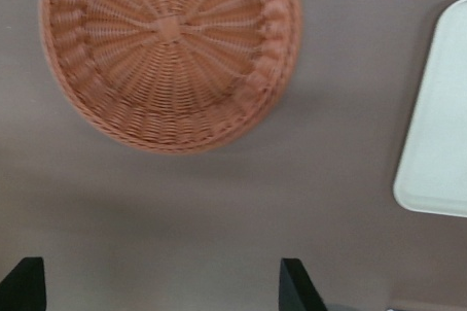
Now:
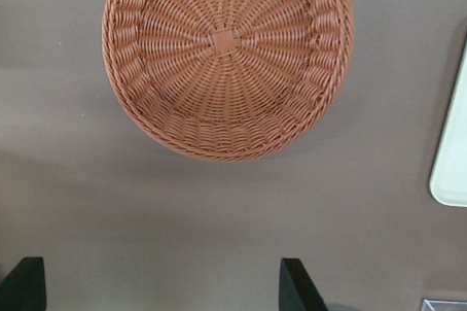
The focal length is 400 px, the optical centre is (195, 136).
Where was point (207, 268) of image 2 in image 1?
[161, 263]
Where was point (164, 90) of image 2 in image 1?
[110, 77]
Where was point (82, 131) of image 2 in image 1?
[33, 117]
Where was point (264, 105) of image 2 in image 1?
[214, 96]
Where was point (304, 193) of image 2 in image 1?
[260, 190]
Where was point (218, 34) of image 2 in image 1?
[163, 19]
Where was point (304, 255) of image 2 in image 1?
[261, 256]
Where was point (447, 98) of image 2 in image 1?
[414, 94]
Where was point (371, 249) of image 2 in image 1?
[332, 254]
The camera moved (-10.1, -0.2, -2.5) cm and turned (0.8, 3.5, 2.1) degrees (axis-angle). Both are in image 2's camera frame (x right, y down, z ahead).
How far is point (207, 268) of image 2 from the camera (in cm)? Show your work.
In image 1: (161, 263)
Lens distortion: small
With the camera's turn undone = (161, 263) rotated by (-0.8, -3.5, -2.1) degrees = (141, 272)
Parallax in x = 141 − 207 = -66 px
Pixels from centre = 141 − 195 = -54 px
Depth = (focal length × move right − pixels from centre × move ahead) / parallax = (400 × (-10.1) − (-54) × (-2.5)) / (-66) = (-4040 − 135) / (-66) = -4175 / (-66) = 63.3 cm
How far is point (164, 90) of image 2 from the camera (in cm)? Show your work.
In image 1: (110, 77)
Lens distortion: small
With the camera's turn undone = (110, 77) rotated by (-0.8, -3.5, -2.1) degrees = (82, 85)
Parallax in x = 82 − 164 = -82 px
Pixels from centre = 82 − 195 = -113 px
Depth = (focal length × move right − pixels from centre × move ahead) / parallax = (400 × (-10.1) − (-113) × (-2.5)) / (-82) = (-4040 − 282.5) / (-82) = -4322.5 / (-82) = 52.7 cm
